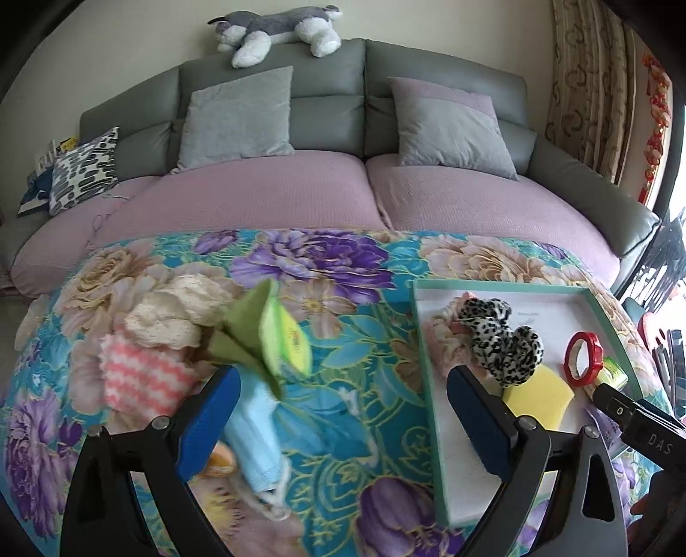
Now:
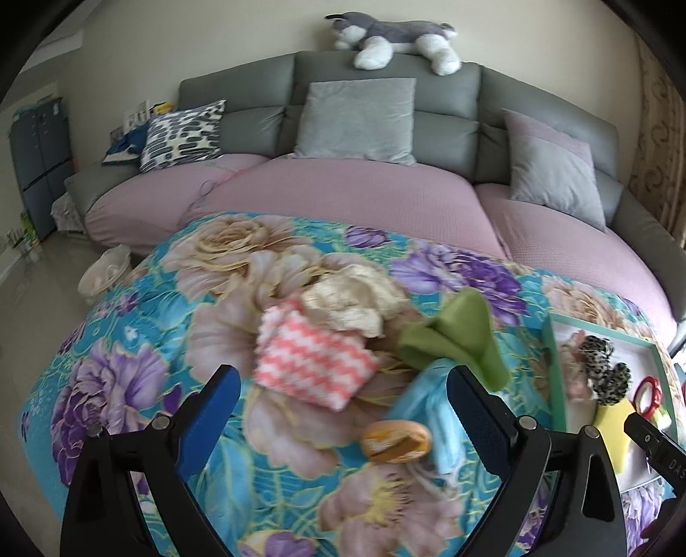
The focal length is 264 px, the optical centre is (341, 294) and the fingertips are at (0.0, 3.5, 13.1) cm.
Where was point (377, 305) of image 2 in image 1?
[190, 314]
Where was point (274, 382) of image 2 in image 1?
[117, 404]
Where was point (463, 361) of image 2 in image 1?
[248, 365]
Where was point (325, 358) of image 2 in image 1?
[144, 376]
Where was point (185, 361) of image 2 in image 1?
[69, 395]
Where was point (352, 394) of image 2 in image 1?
[169, 408]
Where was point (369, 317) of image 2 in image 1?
[170, 329]
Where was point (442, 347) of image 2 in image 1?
[229, 351]
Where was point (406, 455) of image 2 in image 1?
[215, 470]
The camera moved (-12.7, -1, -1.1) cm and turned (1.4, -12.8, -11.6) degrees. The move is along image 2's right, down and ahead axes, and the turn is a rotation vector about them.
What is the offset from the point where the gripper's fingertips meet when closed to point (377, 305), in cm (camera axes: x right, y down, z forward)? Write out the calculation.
Same point in image 1: (190, 314)
Lens distortion: too large to triangulate
Depth by eye ≈ 25.1 cm
Right of the camera = (x − centre x) × depth ÷ focal length = (377 − 341) × 25.1 ÷ 264 = 3.4 cm
Down from the camera = (y − centre y) × depth ÷ focal length = (305 − 294) × 25.1 ÷ 264 = 1.0 cm
From the fingertips = (right, down, depth) − fingertips = (3.4, 1.0, 25.1) − (0.0, 3.5, 13.1) = (3.4, -2.5, 12.0) cm
Between the fingers? no
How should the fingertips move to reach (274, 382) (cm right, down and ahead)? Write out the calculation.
Same point in image 1: (117, 404)
Lens distortion: too large to triangulate
Depth by eye ≈ 21.7 cm
Right of the camera ≈ -5.9 cm
Down from the camera ≈ 7.7 cm
From the fingertips = (right, down, depth) − fingertips = (-5.9, 7.7, 21.7) − (0.0, 3.5, 13.1) = (-5.9, 4.2, 8.6) cm
Between the fingers? no
